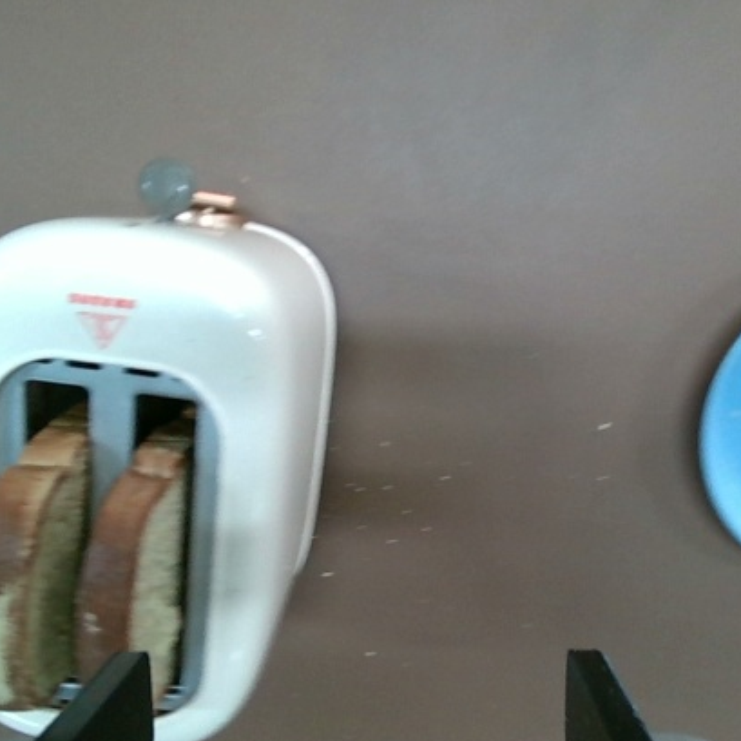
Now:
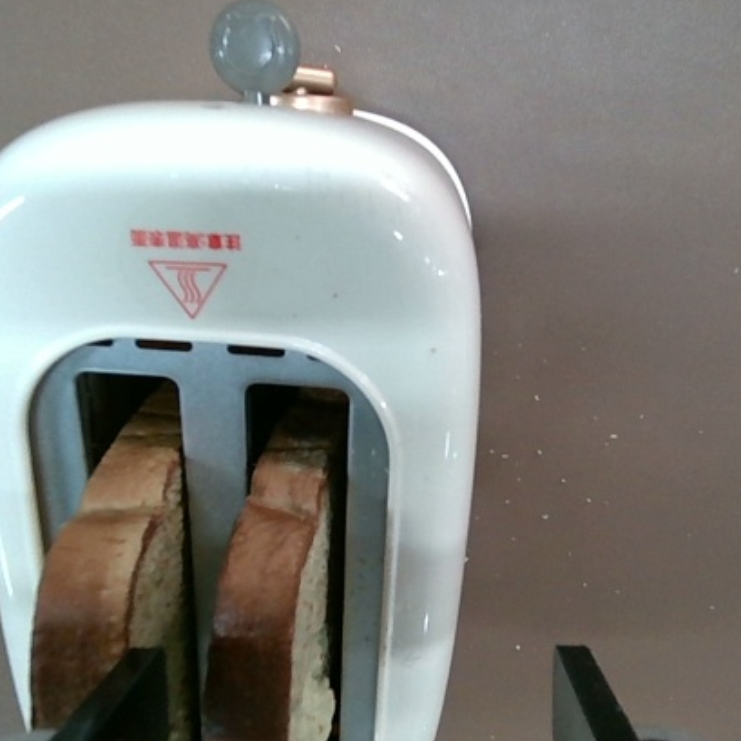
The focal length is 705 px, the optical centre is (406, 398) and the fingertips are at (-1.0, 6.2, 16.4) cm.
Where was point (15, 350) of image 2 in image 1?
out of view
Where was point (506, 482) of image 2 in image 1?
[360, 511]
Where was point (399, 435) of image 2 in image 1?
[226, 431]
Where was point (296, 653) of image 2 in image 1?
[144, 560]
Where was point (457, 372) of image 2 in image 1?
[268, 394]
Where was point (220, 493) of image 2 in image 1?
[112, 466]
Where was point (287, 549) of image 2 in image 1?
[144, 492]
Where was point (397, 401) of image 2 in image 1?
[226, 408]
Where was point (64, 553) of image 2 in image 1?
[2, 482]
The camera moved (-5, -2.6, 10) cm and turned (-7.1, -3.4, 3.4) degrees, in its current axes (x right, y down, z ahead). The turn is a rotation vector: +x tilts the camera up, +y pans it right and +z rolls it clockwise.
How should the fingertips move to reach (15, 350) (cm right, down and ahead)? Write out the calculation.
Match in image 1: out of view, so can't triangulate
Estimated depth ~ 16.1 cm
Right of the camera = (x - centre x) * depth / focal length = (15 - 406) * 16.1 / 705 = -8.9 cm
Down from the camera = (y - centre y) * depth / focal length = (350 - 398) * 16.1 / 705 = -1.1 cm
Offset = (right, down, depth) - fingertips = (-8.9, -1.1, 16.1) - (-1.0, 6.2, 16.4) = (-7.9, -7.3, -0.3) cm
Between the fingers? no
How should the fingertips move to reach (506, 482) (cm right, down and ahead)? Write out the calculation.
Match in image 1: (360, 511)
Lens distortion: small
Corrected for the turn = (360, 511) rotated by (7.1, 3.4, -3.4) degrees = (406, 424)
Disparity in x = 406 - 506 = -100 px
Pixels from centre = 406 - 406 = 0 px
Depth = (focal length * move right - pixels from centre * move ahead) / disparity = (705 * (-5) - 0 * 10) / (-100) = (-3525 - 0) / (-100) = -3525 / (-100) = 35.2 cm
Right of the camera = (x - centre x) * depth / focal length = (506 - 406) * 35.2 / 705 = 5.0 cm
Down from the camera = (y - centre y) * depth / focal length = (482 - 398) * 35.2 / 705 = 4.2 cm
Offset = (right, down, depth) - fingertips = (5.0, 4.2, 35.2) - (-1.0, 6.2, 16.4) = (6.0, -2.0, 18.8) cm
Between the fingers? no
